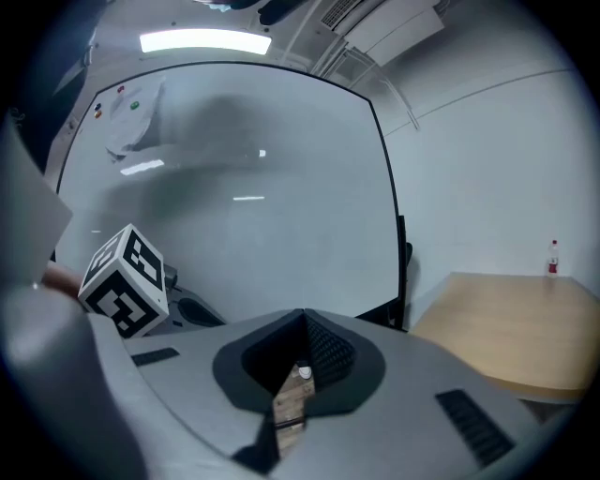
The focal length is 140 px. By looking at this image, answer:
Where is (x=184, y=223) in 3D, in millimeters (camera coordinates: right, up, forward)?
(-241, 34, 235)

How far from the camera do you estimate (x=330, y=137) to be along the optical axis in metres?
0.368

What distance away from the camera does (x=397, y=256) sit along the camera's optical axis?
17.95 inches

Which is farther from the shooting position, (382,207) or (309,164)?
(382,207)

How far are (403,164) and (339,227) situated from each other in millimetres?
1292

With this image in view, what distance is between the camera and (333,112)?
1.243ft

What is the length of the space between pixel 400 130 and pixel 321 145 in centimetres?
137.4

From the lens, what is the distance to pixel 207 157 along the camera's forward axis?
0.822 feet

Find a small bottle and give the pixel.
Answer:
(553,256)

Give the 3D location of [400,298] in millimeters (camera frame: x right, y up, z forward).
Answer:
(375, -224, 457)

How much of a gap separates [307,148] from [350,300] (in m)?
0.436

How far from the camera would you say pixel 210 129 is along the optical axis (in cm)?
24.9

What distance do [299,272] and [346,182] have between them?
28.2cm

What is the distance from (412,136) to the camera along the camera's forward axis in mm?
918

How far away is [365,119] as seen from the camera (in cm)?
43.6

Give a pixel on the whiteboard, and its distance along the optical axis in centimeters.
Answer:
(235, 188), 27.5 centimeters

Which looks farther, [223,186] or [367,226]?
[367,226]

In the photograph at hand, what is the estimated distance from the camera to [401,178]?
111.0 cm

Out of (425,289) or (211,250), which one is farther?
(425,289)
